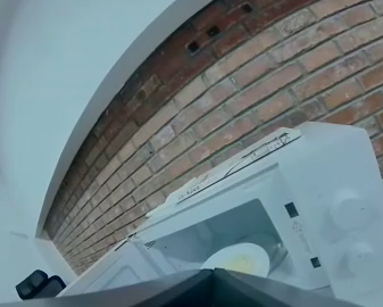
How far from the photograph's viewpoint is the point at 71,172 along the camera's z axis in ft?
3.184

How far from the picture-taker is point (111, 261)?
0.285 metres

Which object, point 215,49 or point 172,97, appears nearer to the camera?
point 215,49

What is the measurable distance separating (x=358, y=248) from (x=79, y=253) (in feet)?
6.017

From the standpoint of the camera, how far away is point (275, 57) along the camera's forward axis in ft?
1.387

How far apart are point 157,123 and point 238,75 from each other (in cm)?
31.4

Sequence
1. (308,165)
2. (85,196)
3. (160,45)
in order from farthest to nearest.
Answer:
(85,196)
(160,45)
(308,165)

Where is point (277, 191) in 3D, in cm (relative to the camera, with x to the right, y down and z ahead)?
(10.6, 4.5, 19.1)

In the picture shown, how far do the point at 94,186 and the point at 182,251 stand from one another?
67.9 cm

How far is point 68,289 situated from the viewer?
0.680 ft

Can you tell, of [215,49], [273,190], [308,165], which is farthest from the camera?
[215,49]

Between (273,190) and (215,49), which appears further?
(215,49)

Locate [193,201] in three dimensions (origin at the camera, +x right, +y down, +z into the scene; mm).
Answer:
(3, 75, 260)

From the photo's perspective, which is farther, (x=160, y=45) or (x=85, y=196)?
(x=85, y=196)

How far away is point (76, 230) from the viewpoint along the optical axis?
1151mm

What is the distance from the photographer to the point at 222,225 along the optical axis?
1.729 feet

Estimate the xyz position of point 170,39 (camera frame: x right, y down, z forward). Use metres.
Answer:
(-0.074, -0.378, 0.541)

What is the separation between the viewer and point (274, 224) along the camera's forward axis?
0.200m

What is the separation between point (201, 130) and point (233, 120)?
10.7 cm

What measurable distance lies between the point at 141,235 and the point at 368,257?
0.395 meters

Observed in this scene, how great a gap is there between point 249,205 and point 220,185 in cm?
28.4

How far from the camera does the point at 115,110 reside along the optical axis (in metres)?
0.698

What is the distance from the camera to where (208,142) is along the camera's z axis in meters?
0.549
